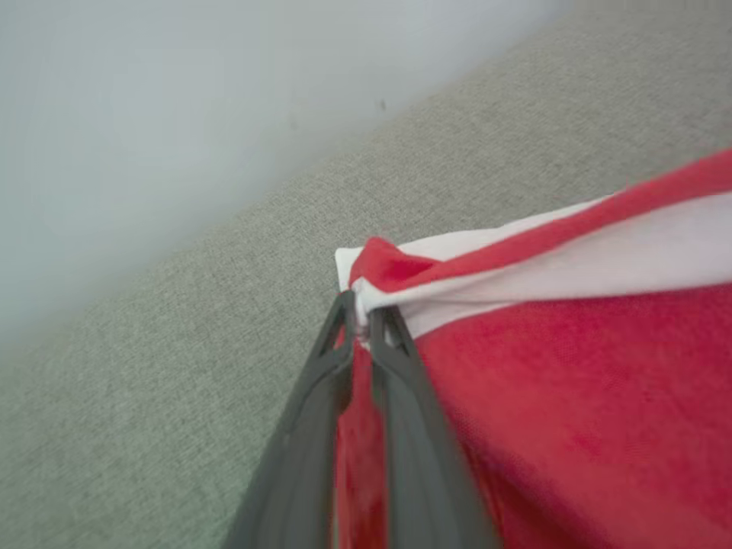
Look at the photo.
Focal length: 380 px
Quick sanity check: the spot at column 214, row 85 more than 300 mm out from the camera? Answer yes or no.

no

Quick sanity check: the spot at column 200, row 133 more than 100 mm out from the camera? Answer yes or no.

yes

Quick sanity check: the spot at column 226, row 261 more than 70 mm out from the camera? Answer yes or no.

yes

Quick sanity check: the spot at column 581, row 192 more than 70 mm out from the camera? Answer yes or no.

yes

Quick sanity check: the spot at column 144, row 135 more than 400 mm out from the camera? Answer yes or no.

no

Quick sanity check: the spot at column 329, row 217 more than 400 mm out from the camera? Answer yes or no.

no

